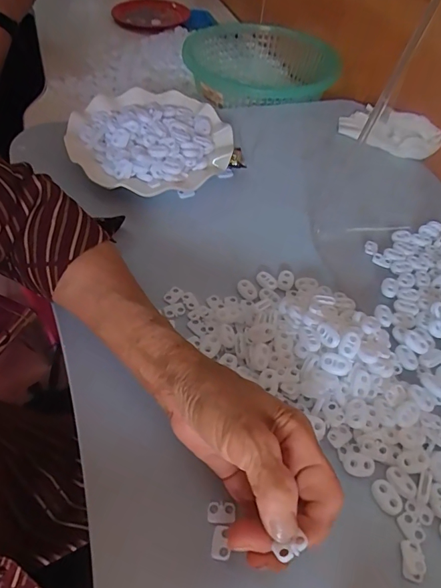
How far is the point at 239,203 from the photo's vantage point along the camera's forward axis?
0.49 meters

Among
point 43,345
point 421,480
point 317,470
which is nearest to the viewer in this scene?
point 317,470

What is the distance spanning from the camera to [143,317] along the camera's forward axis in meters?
0.29

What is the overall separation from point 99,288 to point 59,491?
0.778 ft

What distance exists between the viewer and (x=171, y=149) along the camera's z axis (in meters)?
0.46

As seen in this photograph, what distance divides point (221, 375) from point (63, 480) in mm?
268

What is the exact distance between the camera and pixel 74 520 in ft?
1.33

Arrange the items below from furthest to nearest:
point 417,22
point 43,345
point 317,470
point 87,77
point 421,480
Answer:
point 43,345, point 87,77, point 417,22, point 421,480, point 317,470

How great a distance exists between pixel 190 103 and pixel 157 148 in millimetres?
104

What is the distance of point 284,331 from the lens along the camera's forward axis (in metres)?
0.33

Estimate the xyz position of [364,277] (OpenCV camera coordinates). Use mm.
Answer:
(139, -16, 400)

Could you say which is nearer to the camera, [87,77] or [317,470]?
[317,470]

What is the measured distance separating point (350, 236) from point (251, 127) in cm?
25.7

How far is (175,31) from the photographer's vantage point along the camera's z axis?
89.2cm

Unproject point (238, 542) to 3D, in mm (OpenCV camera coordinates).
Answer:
(9, 130, 217)

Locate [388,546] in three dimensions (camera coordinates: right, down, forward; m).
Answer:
(0.107, 0.162, 0.266)

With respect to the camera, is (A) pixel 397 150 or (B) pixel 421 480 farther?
(A) pixel 397 150

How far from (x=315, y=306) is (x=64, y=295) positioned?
0.660 ft

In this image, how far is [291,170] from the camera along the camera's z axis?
54.7cm

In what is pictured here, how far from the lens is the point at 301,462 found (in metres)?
0.24

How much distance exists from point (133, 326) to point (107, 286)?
42mm

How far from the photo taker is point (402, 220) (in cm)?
45.8
